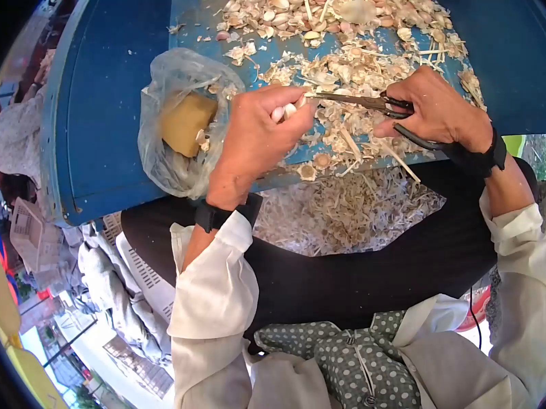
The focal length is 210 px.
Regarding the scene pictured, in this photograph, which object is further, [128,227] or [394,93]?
[128,227]

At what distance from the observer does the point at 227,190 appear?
0.198 metres

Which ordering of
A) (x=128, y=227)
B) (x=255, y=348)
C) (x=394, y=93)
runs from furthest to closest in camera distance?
(x=255, y=348)
(x=128, y=227)
(x=394, y=93)

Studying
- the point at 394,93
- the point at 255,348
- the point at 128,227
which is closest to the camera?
the point at 394,93

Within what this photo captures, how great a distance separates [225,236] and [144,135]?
19.2 cm

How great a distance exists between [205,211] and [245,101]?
110 mm

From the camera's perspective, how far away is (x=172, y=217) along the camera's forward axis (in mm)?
289

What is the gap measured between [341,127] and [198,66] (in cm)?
23.0

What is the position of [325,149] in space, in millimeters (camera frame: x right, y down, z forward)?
(76, -81, 295)

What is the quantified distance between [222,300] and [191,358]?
0.080 meters

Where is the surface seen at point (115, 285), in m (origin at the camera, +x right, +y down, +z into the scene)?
(-0.576, 0.285, 0.554)

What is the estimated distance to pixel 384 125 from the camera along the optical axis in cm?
20.0

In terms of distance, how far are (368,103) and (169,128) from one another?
0.289 metres

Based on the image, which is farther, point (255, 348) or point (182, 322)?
point (255, 348)

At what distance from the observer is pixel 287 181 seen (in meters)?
0.317

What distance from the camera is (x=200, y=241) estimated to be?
20.6 cm

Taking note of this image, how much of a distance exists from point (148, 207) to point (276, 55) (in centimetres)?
31.9

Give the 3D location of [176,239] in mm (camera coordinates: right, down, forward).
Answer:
(-117, 41, 232)

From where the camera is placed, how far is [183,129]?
0.984 ft

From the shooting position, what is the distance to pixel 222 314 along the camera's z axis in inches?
7.68

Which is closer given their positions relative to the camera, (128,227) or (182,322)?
(182,322)

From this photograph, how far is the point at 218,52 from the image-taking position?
308 millimetres

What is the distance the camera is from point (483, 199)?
182 mm
